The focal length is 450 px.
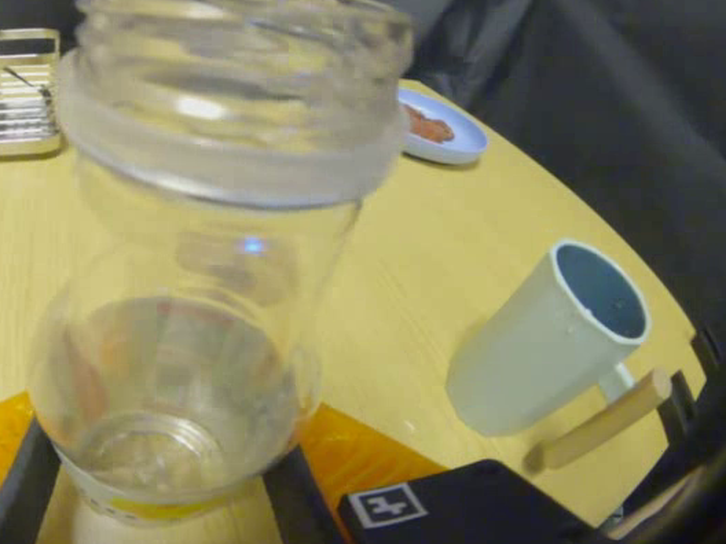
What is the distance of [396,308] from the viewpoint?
0.940 feet

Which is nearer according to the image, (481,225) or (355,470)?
(355,470)

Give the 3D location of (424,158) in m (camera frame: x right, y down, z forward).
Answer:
(0.078, -0.143, 0.509)

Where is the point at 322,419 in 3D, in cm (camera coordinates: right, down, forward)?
(-0.9, 5.0, 12.9)

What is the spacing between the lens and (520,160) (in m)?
0.656

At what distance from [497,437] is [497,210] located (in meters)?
0.286

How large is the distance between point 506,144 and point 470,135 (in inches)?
6.54

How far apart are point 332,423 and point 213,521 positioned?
80 millimetres

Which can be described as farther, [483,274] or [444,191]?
[444,191]

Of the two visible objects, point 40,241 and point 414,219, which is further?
point 414,219

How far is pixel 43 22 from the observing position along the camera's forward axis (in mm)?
456

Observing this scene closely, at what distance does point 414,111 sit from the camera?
0.570 meters

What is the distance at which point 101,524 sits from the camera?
0.417 feet

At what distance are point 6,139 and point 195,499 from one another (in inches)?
12.80

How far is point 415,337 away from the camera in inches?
10.76

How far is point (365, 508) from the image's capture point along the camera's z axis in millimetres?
81

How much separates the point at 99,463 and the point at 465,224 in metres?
0.373

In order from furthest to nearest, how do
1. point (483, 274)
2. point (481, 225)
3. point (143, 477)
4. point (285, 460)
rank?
1. point (481, 225)
2. point (483, 274)
3. point (285, 460)
4. point (143, 477)

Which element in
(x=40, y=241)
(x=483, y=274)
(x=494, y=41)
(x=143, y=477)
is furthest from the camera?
(x=494, y=41)

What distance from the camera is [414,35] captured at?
0.862 m

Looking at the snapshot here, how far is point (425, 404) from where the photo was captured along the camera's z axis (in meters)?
0.236

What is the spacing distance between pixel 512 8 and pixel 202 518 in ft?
4.205

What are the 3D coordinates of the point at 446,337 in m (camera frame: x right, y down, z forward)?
(0.055, 0.047, 0.283)
